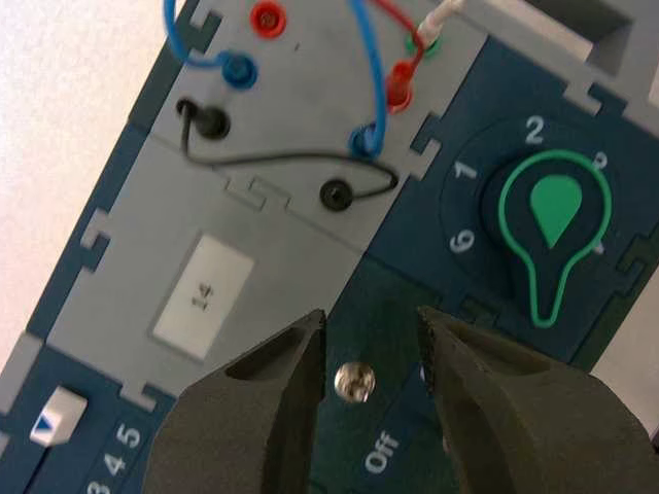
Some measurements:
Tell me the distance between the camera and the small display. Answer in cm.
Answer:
~18.8 centimeters
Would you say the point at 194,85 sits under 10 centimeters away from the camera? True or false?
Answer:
false
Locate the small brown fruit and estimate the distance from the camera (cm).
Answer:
not in frame
